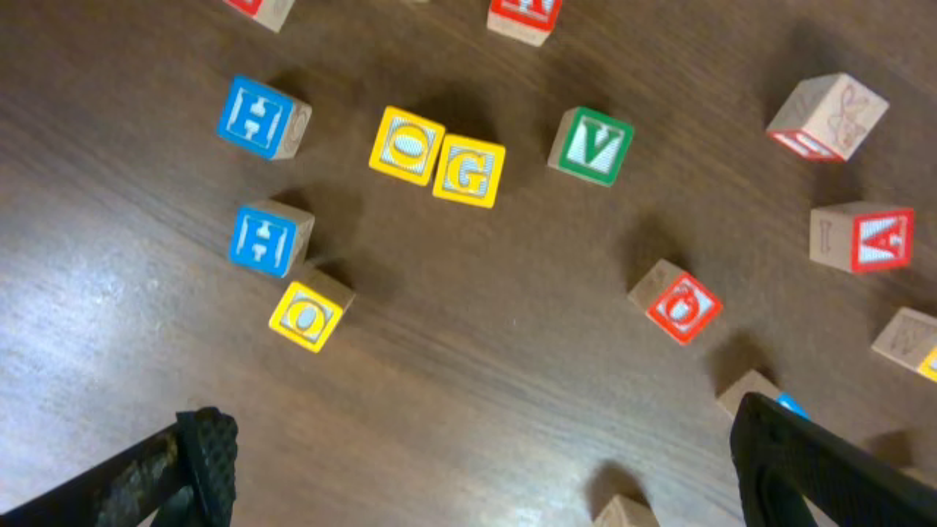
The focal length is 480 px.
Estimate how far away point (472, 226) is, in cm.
27.2
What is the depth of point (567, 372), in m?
0.29
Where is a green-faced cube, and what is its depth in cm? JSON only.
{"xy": [593, 136], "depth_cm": 23.3}
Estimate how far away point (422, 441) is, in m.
0.30
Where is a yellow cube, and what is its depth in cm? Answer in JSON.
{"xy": [407, 141], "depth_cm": 23.1}
